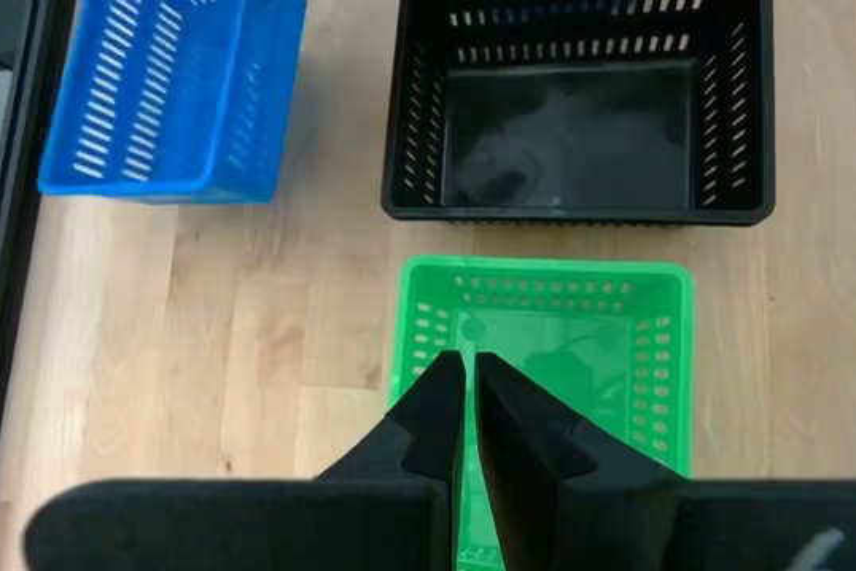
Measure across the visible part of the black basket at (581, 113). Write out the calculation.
Actual span ≈ 15.1 cm
Edge pixels: (390, 112), (772, 112)
Apparent span = 772 - 390 = 382 px
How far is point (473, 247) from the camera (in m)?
0.271
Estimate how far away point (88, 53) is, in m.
0.257
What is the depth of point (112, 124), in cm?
26.9
